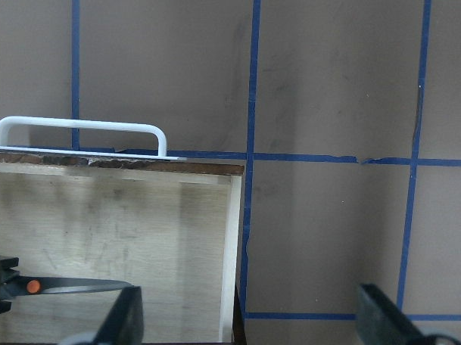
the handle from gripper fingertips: 30.3cm
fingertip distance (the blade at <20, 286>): 22.4cm
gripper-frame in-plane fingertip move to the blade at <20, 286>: 17.7cm left and 5.5cm down
